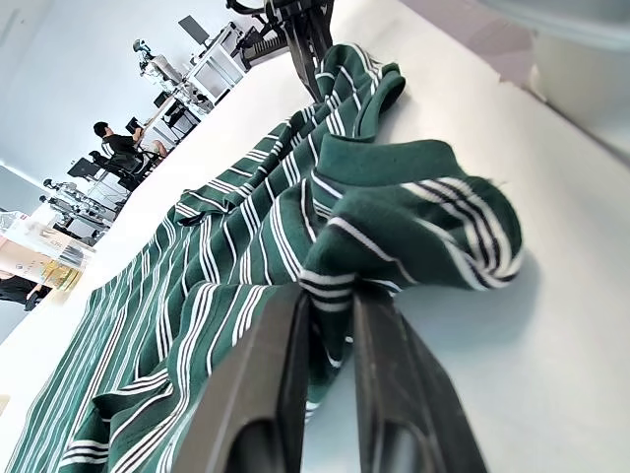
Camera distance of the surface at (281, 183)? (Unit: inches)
9.1
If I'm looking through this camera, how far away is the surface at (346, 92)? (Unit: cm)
23.8
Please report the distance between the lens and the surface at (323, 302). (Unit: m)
0.083
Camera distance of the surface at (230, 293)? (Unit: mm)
159
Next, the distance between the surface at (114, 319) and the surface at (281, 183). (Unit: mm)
235
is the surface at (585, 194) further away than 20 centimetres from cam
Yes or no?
no
